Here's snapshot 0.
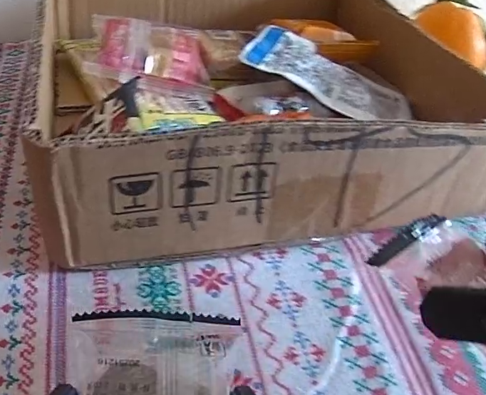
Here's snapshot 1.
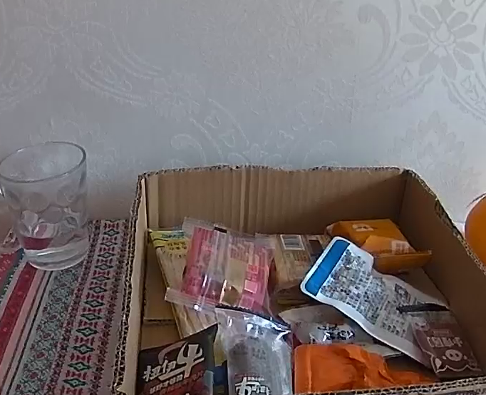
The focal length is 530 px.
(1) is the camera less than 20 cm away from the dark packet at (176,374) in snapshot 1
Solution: No
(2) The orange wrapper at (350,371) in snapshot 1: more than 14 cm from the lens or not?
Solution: Yes
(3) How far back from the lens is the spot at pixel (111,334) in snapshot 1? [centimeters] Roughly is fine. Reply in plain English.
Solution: As far as I can tell, the spot at pixel (111,334) in snapshot 1 is 38 cm from the camera.
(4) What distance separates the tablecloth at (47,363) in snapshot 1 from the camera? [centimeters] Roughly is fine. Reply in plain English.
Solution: The camera sees the tablecloth at (47,363) in snapshot 1 at a depth of 35 cm.
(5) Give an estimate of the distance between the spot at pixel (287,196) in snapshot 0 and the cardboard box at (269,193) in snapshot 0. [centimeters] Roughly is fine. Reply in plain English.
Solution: Between the spot at pixel (287,196) in snapshot 0 and the cardboard box at (269,193) in snapshot 0, the distance is 1 cm.
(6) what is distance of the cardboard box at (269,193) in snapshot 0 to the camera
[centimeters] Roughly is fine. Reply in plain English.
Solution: Seen from the camera, the cardboard box at (269,193) in snapshot 0 lies at a depth of 23 cm.
